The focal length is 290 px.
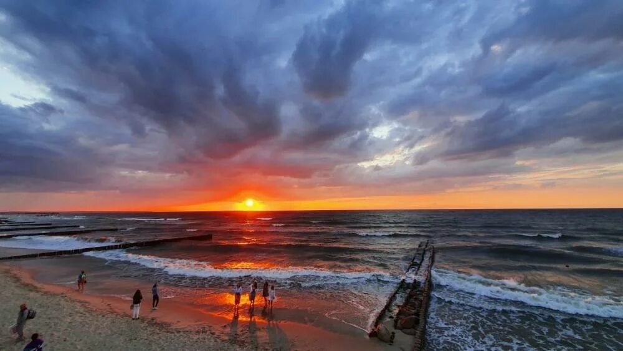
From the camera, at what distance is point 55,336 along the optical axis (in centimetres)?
1202

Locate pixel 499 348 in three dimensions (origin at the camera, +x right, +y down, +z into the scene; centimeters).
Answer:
(867, 794, 1328)

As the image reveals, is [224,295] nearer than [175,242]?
Yes

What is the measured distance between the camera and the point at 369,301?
1889cm

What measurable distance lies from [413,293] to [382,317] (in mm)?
5150

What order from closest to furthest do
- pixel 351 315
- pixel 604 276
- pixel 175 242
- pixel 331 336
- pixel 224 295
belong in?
pixel 331 336
pixel 351 315
pixel 224 295
pixel 604 276
pixel 175 242

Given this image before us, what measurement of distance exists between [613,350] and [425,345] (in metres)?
8.59

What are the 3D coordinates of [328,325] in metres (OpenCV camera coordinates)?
(0.86, 7.77, 14.99)

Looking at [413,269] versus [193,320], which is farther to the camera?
[413,269]

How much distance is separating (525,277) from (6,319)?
35.5 m

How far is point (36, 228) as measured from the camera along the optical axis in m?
78.4

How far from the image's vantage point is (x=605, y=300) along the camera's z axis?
19.2 meters

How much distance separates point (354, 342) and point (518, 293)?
14.7 meters

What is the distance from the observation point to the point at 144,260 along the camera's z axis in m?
32.6

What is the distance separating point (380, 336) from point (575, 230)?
81495 millimetres

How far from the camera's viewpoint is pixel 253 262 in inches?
1304

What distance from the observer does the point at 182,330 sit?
44.3 feet

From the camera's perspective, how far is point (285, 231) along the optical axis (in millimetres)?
73250

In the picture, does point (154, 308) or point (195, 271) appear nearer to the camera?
point (154, 308)

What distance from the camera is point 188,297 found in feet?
63.0

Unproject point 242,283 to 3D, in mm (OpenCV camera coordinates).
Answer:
(-5441, 8567, 22812)

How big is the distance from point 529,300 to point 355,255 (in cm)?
1974

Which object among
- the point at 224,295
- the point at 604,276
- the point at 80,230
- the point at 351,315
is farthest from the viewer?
the point at 80,230
